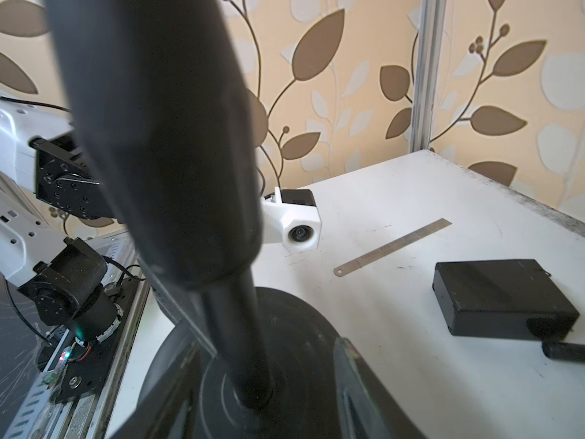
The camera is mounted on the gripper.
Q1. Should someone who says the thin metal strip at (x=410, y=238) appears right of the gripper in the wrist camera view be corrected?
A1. no

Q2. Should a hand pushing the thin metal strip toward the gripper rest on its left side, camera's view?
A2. no

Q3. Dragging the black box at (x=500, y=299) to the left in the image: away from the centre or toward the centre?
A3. toward the centre

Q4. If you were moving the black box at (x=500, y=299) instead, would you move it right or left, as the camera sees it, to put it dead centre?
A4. left

